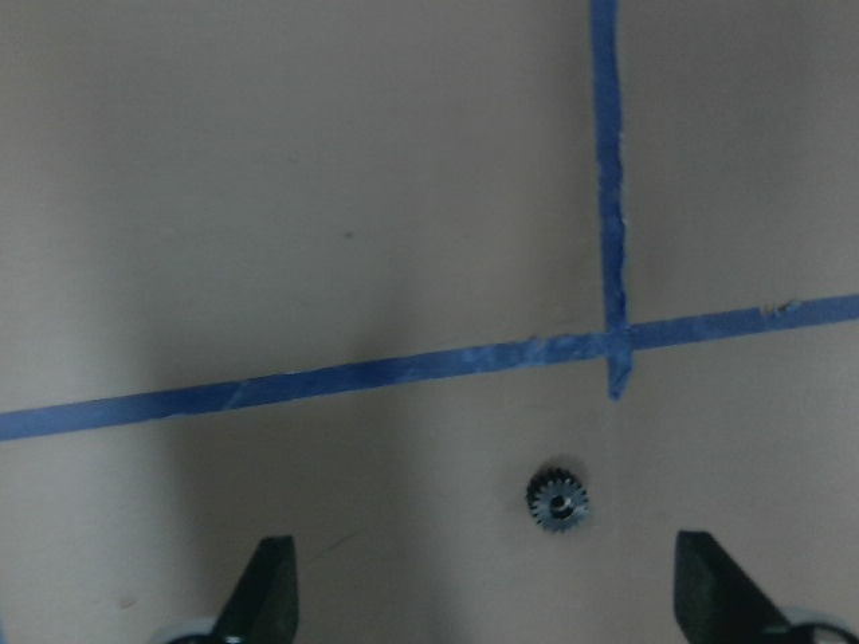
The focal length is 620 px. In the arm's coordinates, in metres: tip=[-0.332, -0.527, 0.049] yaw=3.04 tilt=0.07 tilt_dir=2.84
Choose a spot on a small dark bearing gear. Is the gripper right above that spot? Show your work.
Small dark bearing gear: at (556, 497)
Spot straight below the gripper: (454, 454)
Offset right in the picture ≈ 0.038 m
Offset up in the picture ≈ -0.017 m
Picture right, in the arm's axes = (cos(yaw), sin(yaw)) = (cos(3.04), sin(3.04)) = (-0.995, 0.101)
Picture up, in the arm's axes = (-sin(yaw), cos(yaw)) = (-0.101, -0.995)
Move = offset right × picture right + offset up × picture up = 0.038 × (-0.995, 0.101) + (-0.017) × (-0.101, -0.995) = (-0.036, 0.021) m
Goal = tip + move = (-0.332, -0.527) + (-0.036, 0.021) = (-0.368, -0.506) m
Distance to move = √((-0.036)² + 0.021²) = 0.042 m
Lined up (within 0.02 m)? 0.042 ≥ 0.02, so no
